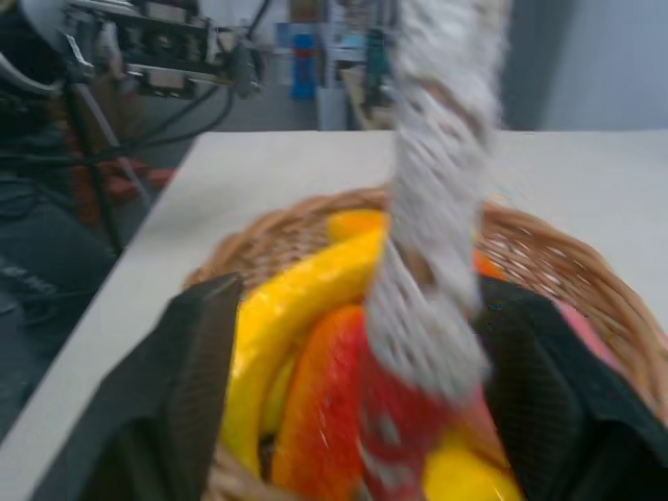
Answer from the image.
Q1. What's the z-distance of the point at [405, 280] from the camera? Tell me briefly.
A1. The depth of the point at [405, 280] is 7.4 cm.

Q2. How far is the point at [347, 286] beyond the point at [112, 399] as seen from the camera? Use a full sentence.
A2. Behind the point at [112, 399], at a greater camera distance, sits the point at [347, 286], by 13.1 cm.

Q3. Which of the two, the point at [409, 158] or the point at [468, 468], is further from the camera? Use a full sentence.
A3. Between the point at [409, 158] and the point at [468, 468], the object deeper in the scene is the point at [468, 468].

